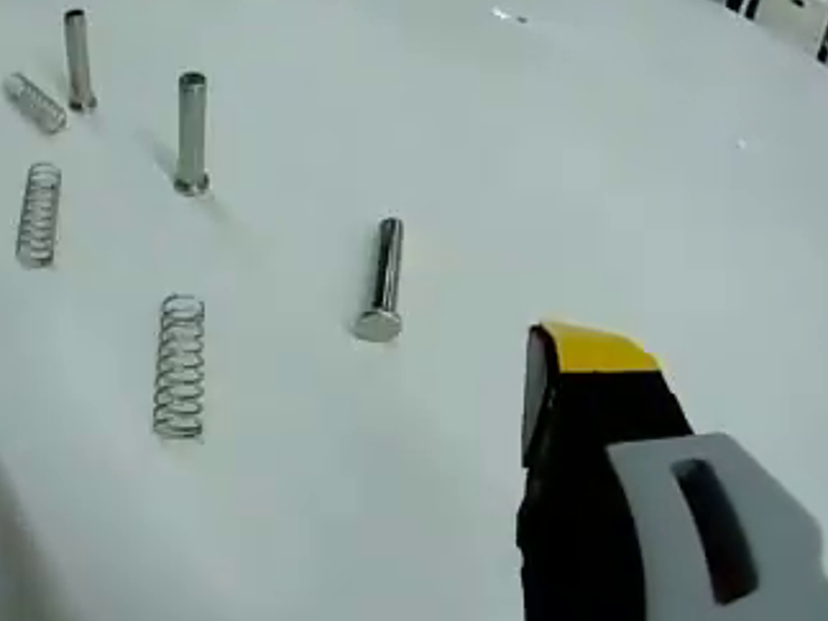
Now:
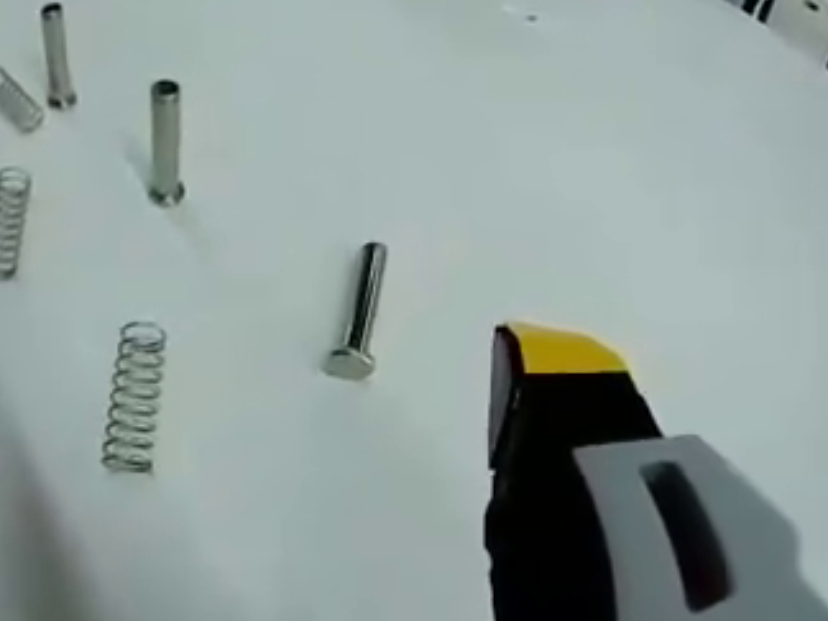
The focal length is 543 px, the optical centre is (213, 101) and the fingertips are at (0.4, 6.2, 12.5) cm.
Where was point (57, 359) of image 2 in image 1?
[94, 337]
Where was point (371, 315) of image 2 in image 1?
[394, 282]
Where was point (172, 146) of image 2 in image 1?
[198, 137]
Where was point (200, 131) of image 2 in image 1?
[221, 129]
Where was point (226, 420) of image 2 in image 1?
[266, 383]
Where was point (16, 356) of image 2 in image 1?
[55, 336]
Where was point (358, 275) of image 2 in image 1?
[378, 248]
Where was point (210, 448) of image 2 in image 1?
[254, 410]
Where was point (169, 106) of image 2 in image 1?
[196, 96]
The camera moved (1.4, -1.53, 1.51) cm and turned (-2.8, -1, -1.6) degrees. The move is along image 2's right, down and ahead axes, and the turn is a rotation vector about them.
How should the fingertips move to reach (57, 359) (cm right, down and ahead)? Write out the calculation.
Match in image 1: (94, 337)
Lens distortion: too large to triangulate
Depth by eye ≈ 17.0 cm
Right of the camera ≈ -5.5 cm
Down from the camera ≈ 9.1 cm
Offset = (right, down, depth) − fingertips = (-5.5, 9.1, 17.0) − (0.4, 6.2, 12.5) = (-5.9, 2.9, 4.5) cm
Would closing now pinch that exact spot? no
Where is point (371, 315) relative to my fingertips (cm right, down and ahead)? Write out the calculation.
Match in image 1: (394, 282)
Lens distortion: large, but it mostly cancels out here
Corrected for the turn = (394, 282) rotated by (2.8, 1, 1.6) degrees = (397, 259)
Shift in y = 259 − 315 = -56 px
Pixels from centre = 259 − 101 = 158 px
Depth = (focal length × move down − pixels from centre × move ahead) ÷ shift = (543 × (-1.53) − 158 × 1.51) ÷ (-56) = (-830.79 − 238.58) ÷ (-56) = -1069.37 ÷ (-56) = 19.1 cm
Right of the camera ≈ 6.1 cm
Down from the camera ≈ 8.2 cm
Offset = (right, down, depth) − fingertips = (6.1, 8.2, 19.1) − (0.4, 6.2, 12.5) = (5.7, 2.0, 6.6) cm
Would closing now pinch that exact spot? no
